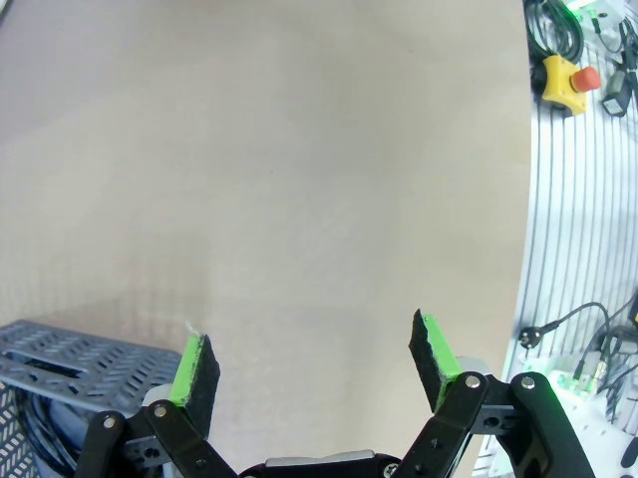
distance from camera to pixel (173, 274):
28 cm
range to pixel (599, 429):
44 cm
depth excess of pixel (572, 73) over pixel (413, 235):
11 cm
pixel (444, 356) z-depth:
11 cm
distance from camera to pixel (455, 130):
31 cm
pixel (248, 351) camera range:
30 cm
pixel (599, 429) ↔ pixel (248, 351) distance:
63 cm
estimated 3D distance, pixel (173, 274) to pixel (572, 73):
60 cm
